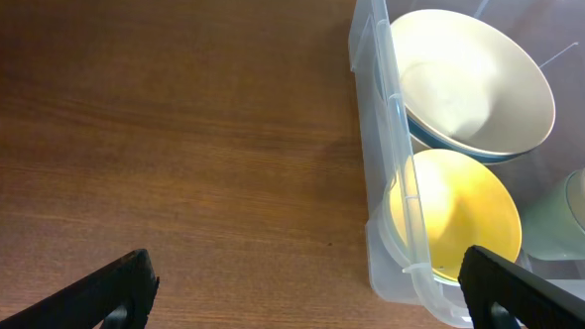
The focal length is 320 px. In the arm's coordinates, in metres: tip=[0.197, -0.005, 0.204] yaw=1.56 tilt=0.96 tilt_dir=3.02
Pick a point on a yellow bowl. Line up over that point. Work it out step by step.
Yellow bowl: at (470, 211)
Spot straight below the gripper: (270, 304)
Offset right in the image ~ 0.200 m
Offset up in the image ~ 0.090 m
Image right, in the arm's axes = (cos(yaw), sin(yaw)) = (cos(1.56), sin(1.56)) = (0.011, 1.000)
Image up, in the arm's axes = (-sin(yaw), cos(yaw)) = (-1.000, 0.011)
Move = offset right * image right + offset up * image up = 0.200 * (0.011, 1.000) + 0.090 * (-1.000, 0.011) = (-0.088, 0.201) m
New position = tip + move = (0.197, -0.005) + (-0.088, 0.201) = (0.109, 0.196) m
Length of the move = sqrt((-0.088)**2 + 0.201**2) = 0.219 m
Lined up before moving (within 0.02 m)? 0.219 >= 0.02, so no
